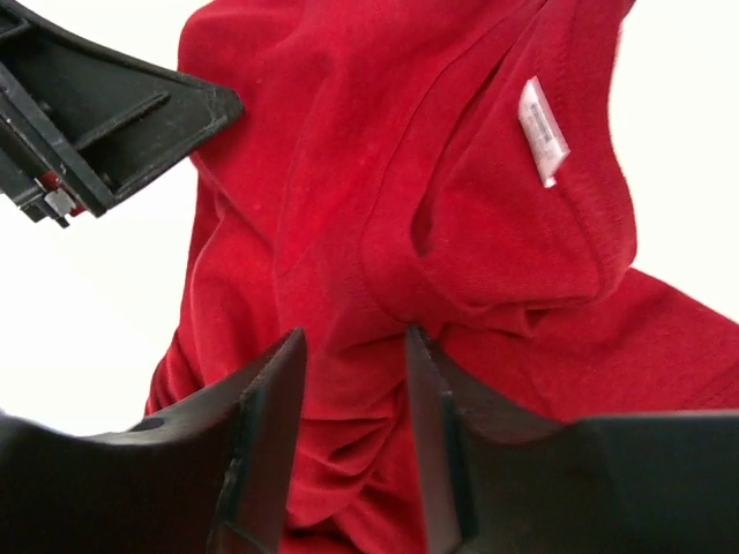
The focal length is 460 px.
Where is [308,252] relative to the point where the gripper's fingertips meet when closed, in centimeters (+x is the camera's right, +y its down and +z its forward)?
(-2.1, -3.1, 4.2)

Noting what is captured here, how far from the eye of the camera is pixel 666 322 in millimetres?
164

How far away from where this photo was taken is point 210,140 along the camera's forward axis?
223 millimetres

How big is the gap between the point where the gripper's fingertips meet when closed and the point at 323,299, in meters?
0.037

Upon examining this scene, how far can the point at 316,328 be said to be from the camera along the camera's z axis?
0.182 m

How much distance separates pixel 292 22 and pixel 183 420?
201 mm

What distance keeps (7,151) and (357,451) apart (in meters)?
0.175

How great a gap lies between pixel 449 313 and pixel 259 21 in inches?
6.77

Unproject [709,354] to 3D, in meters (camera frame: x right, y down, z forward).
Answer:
(0.118, 0.026, 0.157)

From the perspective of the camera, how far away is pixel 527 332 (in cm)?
16.6

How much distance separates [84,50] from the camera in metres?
0.169

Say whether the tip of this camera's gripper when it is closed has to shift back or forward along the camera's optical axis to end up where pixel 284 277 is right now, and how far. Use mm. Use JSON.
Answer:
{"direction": "forward", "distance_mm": 47}

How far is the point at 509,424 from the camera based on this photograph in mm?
74

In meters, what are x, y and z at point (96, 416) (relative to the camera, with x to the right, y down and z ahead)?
(-0.198, 0.098, 0.325)

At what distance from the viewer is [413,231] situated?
0.545ft

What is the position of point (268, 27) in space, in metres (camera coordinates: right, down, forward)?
(-0.050, -0.123, 0.219)

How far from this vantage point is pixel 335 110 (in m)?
0.191

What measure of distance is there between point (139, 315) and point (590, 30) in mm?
299

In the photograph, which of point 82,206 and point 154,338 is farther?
point 154,338

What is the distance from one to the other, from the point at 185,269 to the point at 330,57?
166 mm

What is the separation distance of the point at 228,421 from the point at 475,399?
4.5 cm

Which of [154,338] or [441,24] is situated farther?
[154,338]

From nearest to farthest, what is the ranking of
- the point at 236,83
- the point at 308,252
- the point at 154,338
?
the point at 308,252
the point at 236,83
the point at 154,338

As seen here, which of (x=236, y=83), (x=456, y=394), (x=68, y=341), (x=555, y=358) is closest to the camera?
(x=456, y=394)

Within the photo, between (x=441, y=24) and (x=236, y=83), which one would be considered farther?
(x=236, y=83)

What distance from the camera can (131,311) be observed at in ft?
1.022

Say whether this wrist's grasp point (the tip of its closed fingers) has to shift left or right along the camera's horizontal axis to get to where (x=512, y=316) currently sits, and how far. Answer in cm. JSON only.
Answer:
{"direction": "right", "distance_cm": 5.4}
